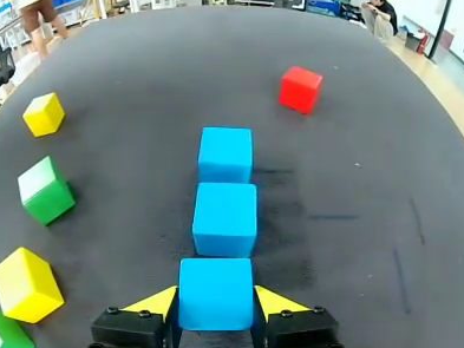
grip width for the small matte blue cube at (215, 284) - 29 mm
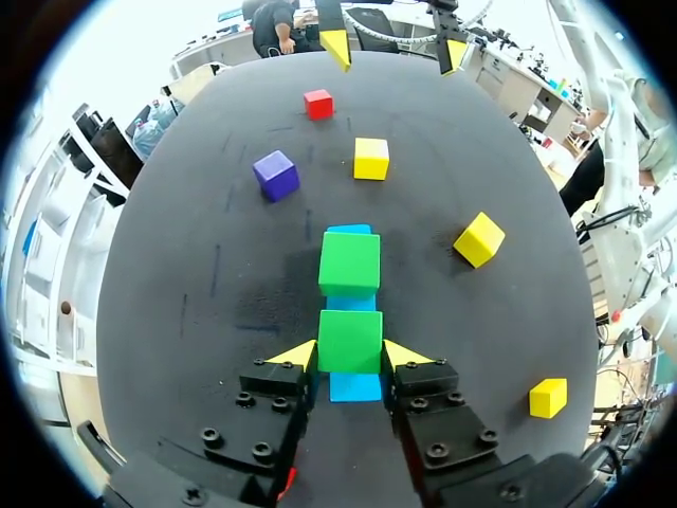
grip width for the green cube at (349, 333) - 29 mm
